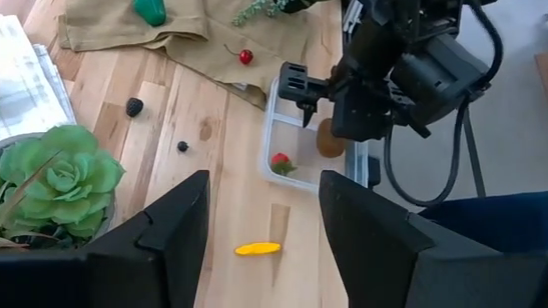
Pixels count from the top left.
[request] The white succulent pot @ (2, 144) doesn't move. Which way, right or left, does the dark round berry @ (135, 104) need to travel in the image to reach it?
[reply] left
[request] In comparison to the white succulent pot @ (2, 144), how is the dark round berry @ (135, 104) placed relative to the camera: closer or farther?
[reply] farther
